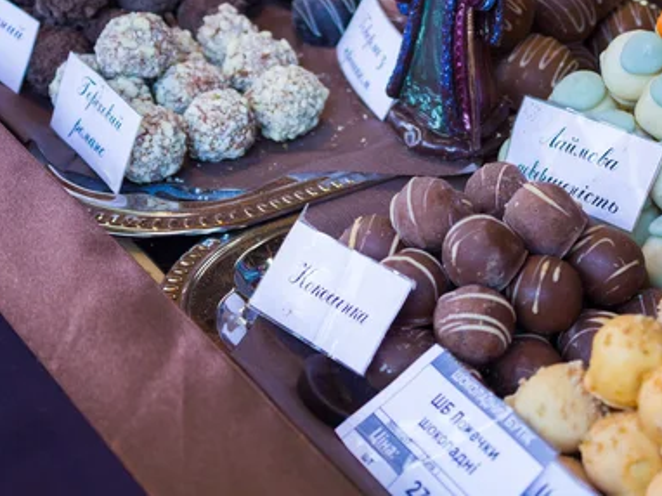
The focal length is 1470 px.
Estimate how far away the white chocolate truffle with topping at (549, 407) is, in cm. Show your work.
Edges: (521, 381), (582, 440)
Actual span ≈ 3.0 cm
Span in pixels = √((582 - 521)² + (440 - 381)²) = 85 px
Distance = focal length × actual span / span in pixels = 1470 × 3.0 / 85 = 51.9 cm
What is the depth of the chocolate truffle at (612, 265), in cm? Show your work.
Edges: (591, 225), (626, 302)
Actual span ≈ 3.4 cm
Span in pixels = √((626 - 591)² + (302 - 225)²) = 85 px
Distance = focal length × actual span / span in pixels = 1470 × 3.4 / 85 = 58.8 cm
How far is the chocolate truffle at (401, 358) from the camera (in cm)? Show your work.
Edges: (370, 384), (430, 330)
Actual span ≈ 3.1 cm
Span in pixels = √((430 - 370)² + (384 - 330)²) = 81 px
Distance = focal length × actual span / span in pixels = 1470 × 3.1 / 81 = 56.3 cm
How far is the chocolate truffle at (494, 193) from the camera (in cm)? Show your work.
Edges: (511, 163), (477, 212)
Actual span ≈ 2.5 cm
Span in pixels = √((511 - 477)² + (212 - 163)²) = 60 px
Distance = focal length × actual span / span in pixels = 1470 × 2.5 / 60 = 61.2 cm
